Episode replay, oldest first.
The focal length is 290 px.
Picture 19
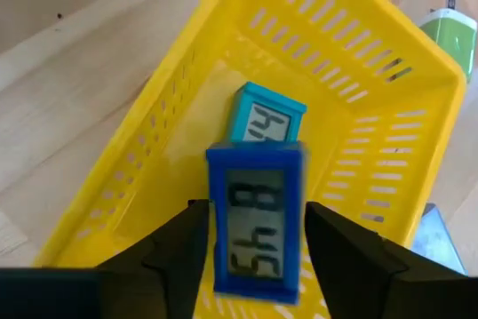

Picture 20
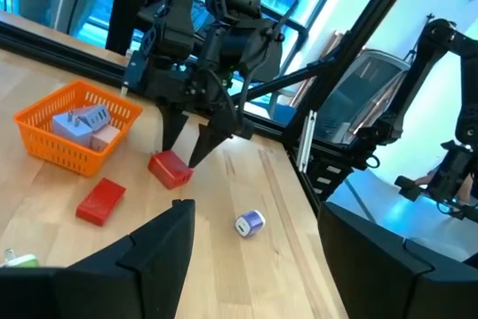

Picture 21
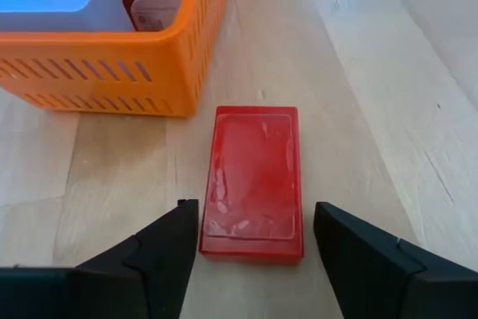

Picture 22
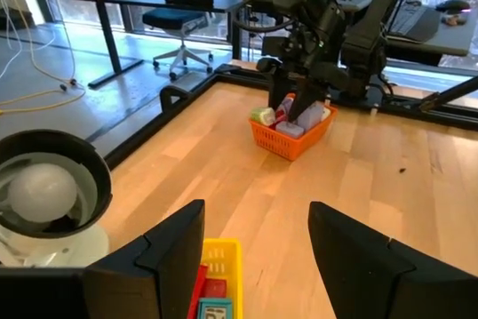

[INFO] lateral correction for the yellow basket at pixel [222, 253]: Left 2 cm.
